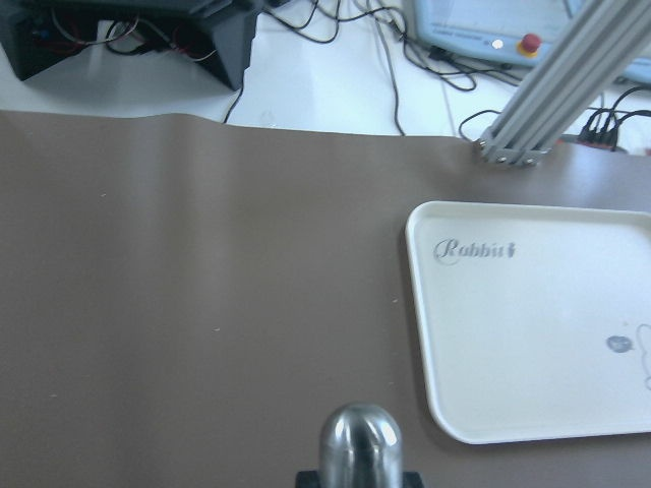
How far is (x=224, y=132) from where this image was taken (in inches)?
18.56

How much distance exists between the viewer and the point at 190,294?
1.276 ft

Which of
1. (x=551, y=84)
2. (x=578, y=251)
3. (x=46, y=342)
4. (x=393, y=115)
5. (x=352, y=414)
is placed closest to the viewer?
(x=352, y=414)

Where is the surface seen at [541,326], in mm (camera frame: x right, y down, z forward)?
(200, 74, 439)

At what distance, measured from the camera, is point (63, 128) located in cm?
43.9

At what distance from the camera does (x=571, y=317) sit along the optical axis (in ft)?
1.48

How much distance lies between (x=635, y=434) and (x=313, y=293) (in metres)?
0.30

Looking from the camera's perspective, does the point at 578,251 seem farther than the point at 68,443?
Yes

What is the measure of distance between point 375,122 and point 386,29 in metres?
0.20

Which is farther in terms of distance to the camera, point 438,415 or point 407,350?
point 407,350

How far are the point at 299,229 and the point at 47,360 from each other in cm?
22.5

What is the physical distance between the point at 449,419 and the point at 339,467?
0.862 ft

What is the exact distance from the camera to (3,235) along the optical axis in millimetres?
382

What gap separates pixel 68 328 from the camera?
358mm

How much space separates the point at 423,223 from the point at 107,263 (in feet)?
0.95

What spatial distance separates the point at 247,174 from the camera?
1.492 feet

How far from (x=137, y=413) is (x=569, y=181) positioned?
1.607ft

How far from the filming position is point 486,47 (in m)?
0.74

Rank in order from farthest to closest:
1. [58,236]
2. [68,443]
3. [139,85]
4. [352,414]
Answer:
[139,85]
[58,236]
[68,443]
[352,414]

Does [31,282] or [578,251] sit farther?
[578,251]

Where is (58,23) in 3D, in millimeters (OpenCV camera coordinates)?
(-314, -262, 552)

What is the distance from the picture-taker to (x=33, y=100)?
573 mm

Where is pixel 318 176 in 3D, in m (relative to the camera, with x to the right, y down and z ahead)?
(-0.007, -0.070, 0.470)
